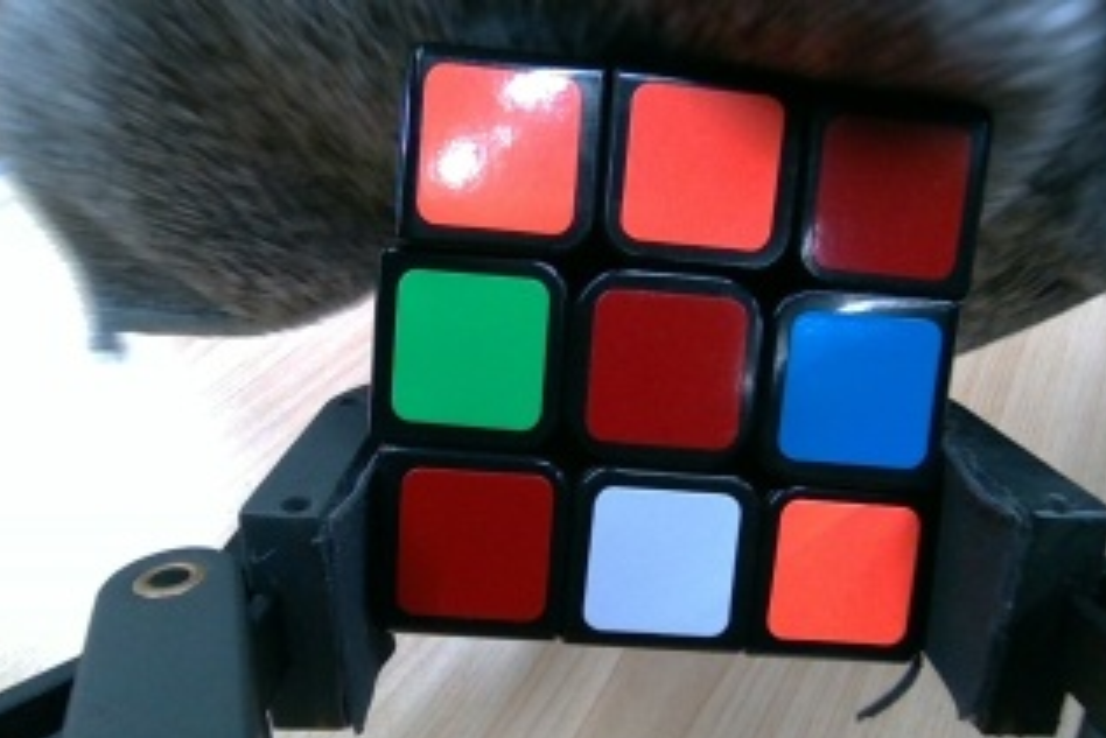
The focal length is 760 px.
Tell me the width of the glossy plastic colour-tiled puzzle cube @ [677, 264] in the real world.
around 0.061 m

